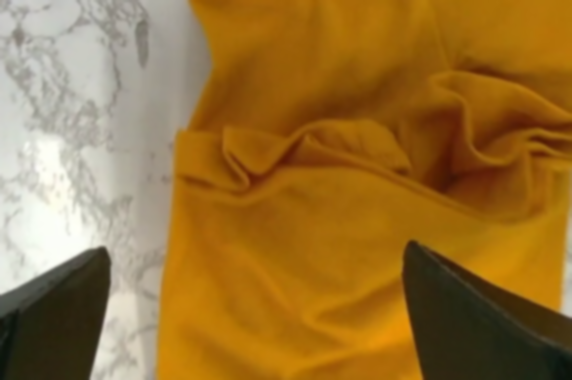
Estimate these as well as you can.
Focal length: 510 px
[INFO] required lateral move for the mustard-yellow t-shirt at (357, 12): right
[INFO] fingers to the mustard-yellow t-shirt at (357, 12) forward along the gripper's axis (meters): 0.100
